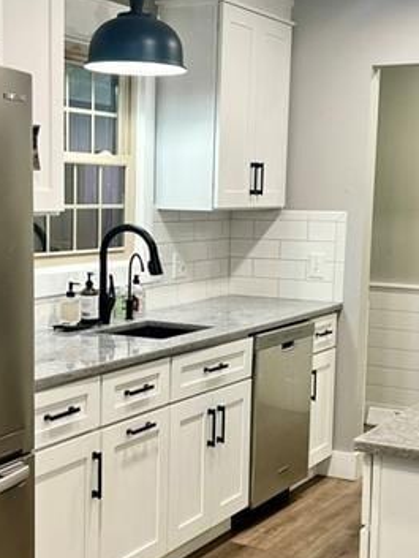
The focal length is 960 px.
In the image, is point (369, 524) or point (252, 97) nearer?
point (369, 524)

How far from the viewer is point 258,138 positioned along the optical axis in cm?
478

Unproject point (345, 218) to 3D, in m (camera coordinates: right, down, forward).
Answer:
(0.70, -0.31, 5.00)

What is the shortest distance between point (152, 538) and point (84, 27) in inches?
81.1

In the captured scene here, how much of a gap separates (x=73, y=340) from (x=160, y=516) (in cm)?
72

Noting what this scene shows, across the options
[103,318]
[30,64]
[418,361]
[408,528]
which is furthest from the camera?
[418,361]

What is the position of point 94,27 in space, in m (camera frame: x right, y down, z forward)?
(-0.48, -1.04, 4.03)

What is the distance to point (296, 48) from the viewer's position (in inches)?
200

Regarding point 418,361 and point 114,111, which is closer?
point 114,111

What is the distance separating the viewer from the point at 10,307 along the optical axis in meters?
2.44

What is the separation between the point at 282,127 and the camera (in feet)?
16.5

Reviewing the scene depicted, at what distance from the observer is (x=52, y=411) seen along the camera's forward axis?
9.27ft

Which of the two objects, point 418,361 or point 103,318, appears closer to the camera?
point 103,318

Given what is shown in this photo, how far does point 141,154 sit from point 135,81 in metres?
0.33

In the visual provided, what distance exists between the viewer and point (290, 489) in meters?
4.69

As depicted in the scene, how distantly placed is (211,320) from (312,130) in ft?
4.46

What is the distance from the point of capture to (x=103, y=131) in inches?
169

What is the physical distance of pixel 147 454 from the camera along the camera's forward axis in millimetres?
3377

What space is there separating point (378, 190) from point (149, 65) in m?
3.31

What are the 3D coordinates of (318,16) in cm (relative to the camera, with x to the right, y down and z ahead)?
(55, -134, 501)

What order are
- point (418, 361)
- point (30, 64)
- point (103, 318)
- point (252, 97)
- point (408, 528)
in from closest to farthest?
1. point (408, 528)
2. point (30, 64)
3. point (103, 318)
4. point (252, 97)
5. point (418, 361)

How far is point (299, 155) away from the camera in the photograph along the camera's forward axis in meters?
5.11

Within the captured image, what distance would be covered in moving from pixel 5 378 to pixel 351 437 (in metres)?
2.89
